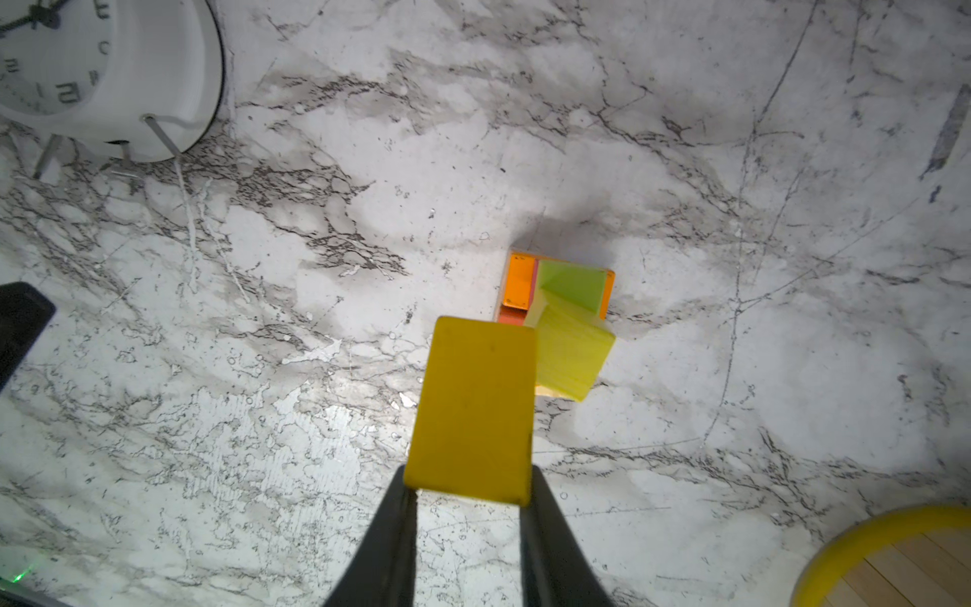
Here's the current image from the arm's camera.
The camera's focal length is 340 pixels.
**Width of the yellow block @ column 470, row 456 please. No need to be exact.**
~3 centimeters.

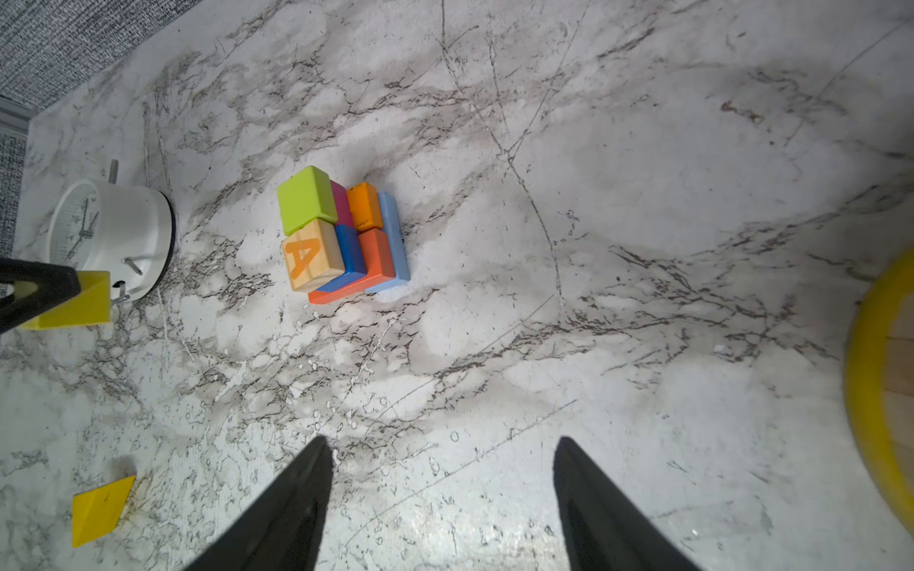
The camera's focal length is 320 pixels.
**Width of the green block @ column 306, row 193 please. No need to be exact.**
~3 centimeters.

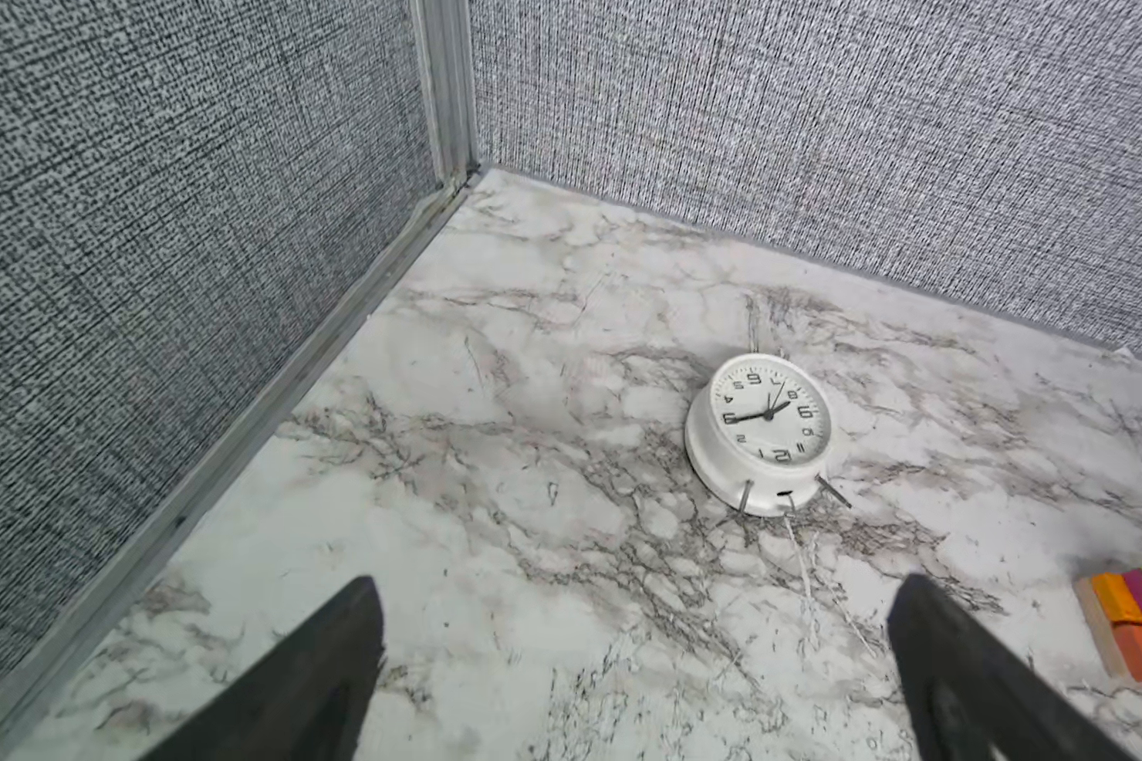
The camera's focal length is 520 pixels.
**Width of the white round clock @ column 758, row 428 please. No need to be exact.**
~11 centimeters.

